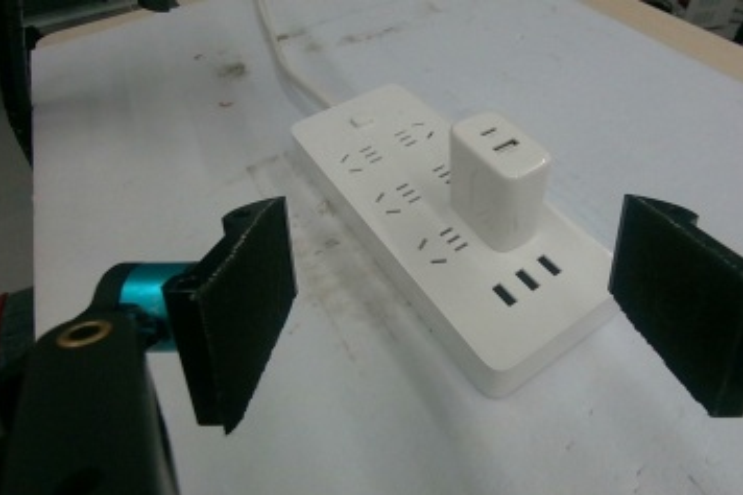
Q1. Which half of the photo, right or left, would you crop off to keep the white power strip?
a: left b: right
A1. a

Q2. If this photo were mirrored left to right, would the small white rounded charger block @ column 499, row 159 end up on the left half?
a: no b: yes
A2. b

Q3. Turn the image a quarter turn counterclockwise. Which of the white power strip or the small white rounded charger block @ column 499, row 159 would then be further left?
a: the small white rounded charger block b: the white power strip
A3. a

